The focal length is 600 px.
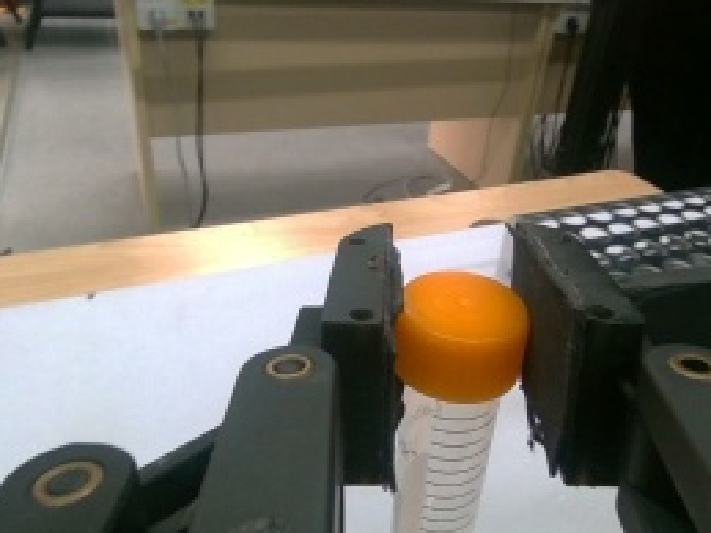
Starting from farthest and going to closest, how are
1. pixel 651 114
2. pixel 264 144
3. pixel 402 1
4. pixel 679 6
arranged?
pixel 264 144 > pixel 402 1 > pixel 651 114 > pixel 679 6

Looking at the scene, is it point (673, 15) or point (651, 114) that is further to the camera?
point (651, 114)

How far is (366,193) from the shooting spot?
83.88 inches

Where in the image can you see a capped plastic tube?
(451, 446)

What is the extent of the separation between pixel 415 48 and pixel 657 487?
168.2 cm

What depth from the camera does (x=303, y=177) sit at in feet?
7.249

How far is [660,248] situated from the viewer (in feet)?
1.180

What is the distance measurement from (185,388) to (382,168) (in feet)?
6.707

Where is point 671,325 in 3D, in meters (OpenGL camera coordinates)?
(0.084, -0.016, -0.153)

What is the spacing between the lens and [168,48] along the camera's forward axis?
4.704ft

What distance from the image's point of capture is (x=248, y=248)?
509 millimetres

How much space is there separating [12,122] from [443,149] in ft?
5.769

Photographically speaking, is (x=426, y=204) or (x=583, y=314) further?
(x=426, y=204)

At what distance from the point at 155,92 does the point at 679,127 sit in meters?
1.256

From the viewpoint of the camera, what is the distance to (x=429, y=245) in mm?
492

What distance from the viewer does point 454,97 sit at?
5.703 feet

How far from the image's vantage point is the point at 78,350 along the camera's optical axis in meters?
0.363

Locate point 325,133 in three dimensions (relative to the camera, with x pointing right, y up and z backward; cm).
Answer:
(-12.7, 57.9, -260.1)
